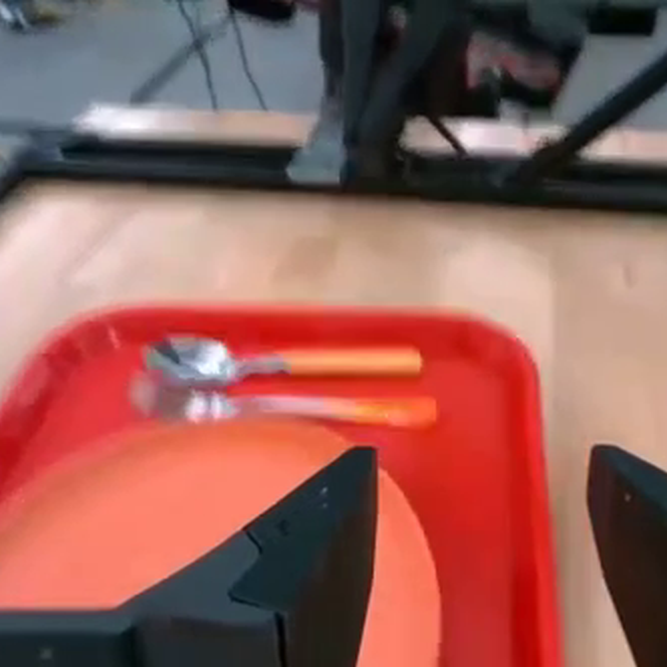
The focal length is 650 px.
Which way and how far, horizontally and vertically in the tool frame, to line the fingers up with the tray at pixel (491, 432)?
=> It's 0.03 metres right and 0.13 metres down in the gripper's frame.
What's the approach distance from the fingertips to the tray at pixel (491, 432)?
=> About 0.29 metres along the axis.
